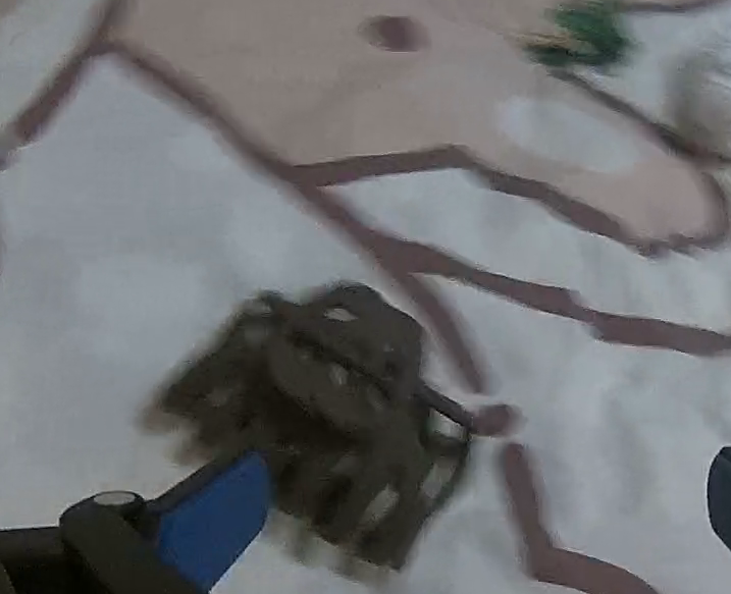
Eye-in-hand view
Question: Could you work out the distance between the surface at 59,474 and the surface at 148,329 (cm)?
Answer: 5.4

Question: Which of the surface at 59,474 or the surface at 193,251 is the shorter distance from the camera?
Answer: surface at 59,474

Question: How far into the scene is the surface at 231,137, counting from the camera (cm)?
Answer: 27.5

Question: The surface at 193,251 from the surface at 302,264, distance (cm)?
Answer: 3.7

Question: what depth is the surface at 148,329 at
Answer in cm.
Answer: 23.4

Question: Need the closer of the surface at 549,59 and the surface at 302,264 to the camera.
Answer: surface at 302,264

